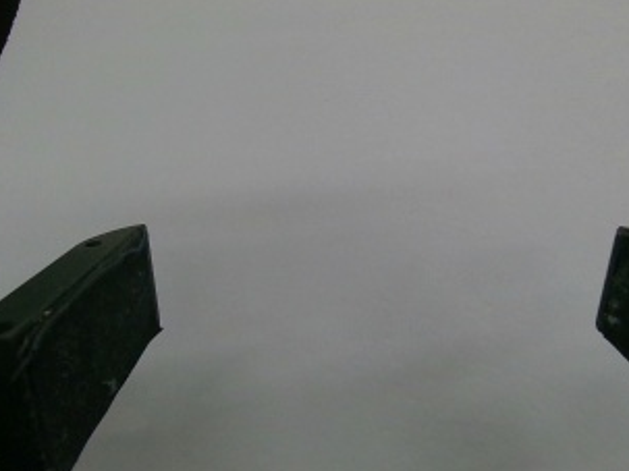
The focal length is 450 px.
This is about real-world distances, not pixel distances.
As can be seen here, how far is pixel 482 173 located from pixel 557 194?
0.03 m

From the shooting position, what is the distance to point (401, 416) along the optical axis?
0.14 meters

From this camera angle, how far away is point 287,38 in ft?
0.83

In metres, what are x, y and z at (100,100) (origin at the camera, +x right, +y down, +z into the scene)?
(-0.103, -0.065, 0.221)

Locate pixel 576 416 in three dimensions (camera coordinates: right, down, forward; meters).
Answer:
(0.083, 0.057, 0.138)

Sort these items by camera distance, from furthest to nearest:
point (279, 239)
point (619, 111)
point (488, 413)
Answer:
point (619, 111), point (279, 239), point (488, 413)

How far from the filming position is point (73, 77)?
23.1 centimetres

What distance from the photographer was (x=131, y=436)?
136mm

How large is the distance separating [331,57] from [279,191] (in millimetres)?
98

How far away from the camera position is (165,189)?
0.19 meters

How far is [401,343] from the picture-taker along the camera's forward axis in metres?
0.15

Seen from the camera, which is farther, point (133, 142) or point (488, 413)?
point (133, 142)

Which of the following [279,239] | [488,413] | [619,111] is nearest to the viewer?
[488,413]

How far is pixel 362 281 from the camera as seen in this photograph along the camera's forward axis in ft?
0.54

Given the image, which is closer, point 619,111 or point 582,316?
point 582,316

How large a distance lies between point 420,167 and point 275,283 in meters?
0.08

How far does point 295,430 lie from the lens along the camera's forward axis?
137 millimetres

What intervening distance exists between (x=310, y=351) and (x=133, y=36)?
0.21 m

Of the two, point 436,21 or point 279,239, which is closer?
point 279,239

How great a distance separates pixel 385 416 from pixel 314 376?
25mm

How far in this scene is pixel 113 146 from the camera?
20.4cm

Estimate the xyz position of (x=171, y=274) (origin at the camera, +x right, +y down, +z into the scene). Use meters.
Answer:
(-0.052, 0.015, 0.168)

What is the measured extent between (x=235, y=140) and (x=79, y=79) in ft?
0.30
